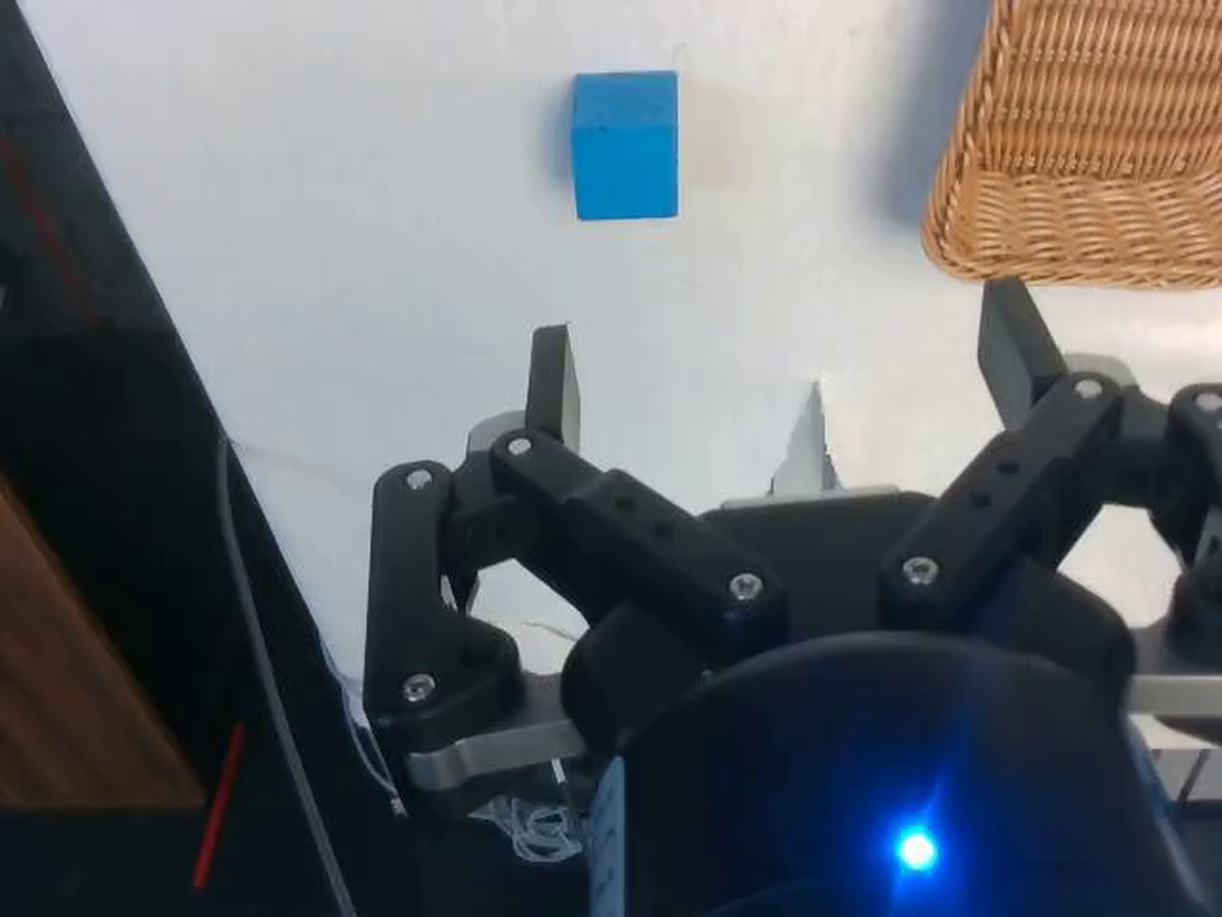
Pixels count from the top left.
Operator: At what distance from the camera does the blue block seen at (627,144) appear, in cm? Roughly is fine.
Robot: 53 centimetres
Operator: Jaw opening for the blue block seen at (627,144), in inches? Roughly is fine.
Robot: 2 inches
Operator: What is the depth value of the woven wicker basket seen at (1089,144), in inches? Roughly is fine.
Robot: 22 inches
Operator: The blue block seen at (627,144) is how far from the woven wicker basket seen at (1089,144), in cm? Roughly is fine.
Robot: 23 centimetres
